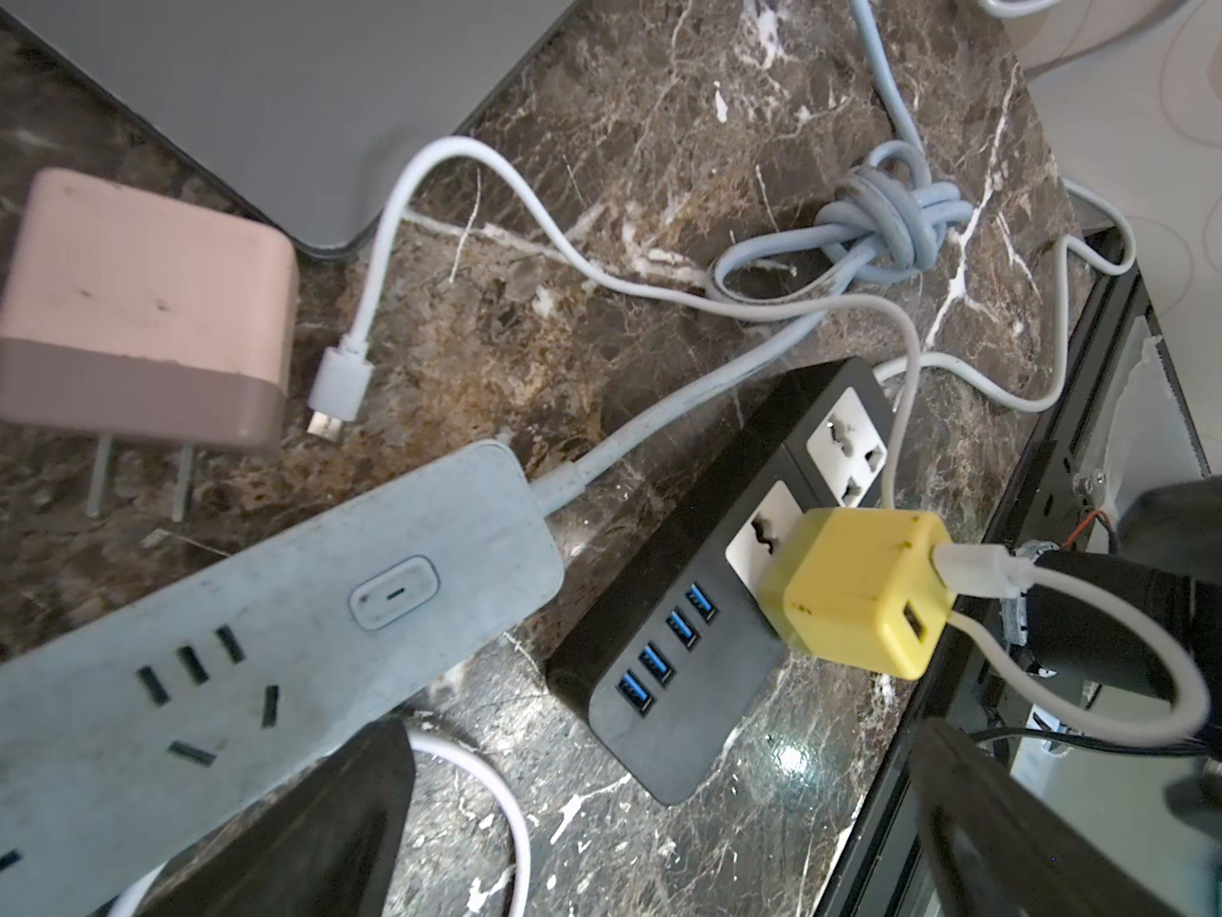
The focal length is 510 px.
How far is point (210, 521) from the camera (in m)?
0.123
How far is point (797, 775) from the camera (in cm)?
21.5
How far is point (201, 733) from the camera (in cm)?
9.9
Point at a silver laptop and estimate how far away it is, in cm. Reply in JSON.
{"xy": [298, 97], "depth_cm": 12.4}
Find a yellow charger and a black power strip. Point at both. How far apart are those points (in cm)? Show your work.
Yellow charger: pixel (853, 594), depth ≈ 13.9 cm
Black power strip: pixel (664, 663), depth ≈ 15.0 cm
Difference across the image ≈ 5.5 cm
Depth difference = 15.0 - 13.9 = 1.1 cm
Total distance = √(difference across the image² + depth difference²) = √(5.5² + 1.1²) = 5.6 cm
